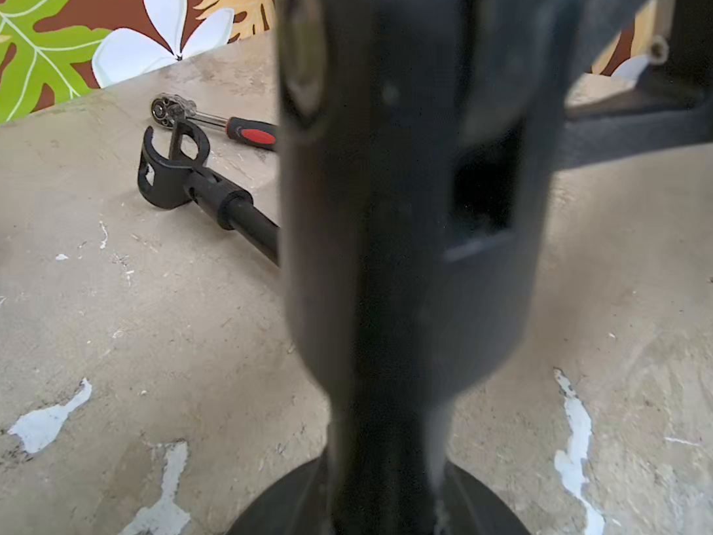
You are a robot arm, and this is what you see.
Depth estimate for the spot at pixel [200, 38], please. Reply in plain English. Answer: Along the camera's viewing axis, the spot at pixel [200, 38] is 61.4 centimetres out.
Let me know the depth of the spot at pixel [659, 73]. Reply in plain English. Answer: The distance from the camera to the spot at pixel [659, 73] is 9.7 centimetres.
I'd like the distance from the camera to the spot at pixel [325, 507]. Reply in plain English. Answer: From where the picture was taken, the spot at pixel [325, 507] is about 7.0 centimetres away.
What distance separates the spot at pixel [217, 507] from the camera? Reply in plain English. Answer: The photo places the spot at pixel [217, 507] at a depth of 16.9 centimetres.
Is the spot at pixel [91, 480] farther from the camera than the spot at pixel [95, 236]? True or false? Answer: False.
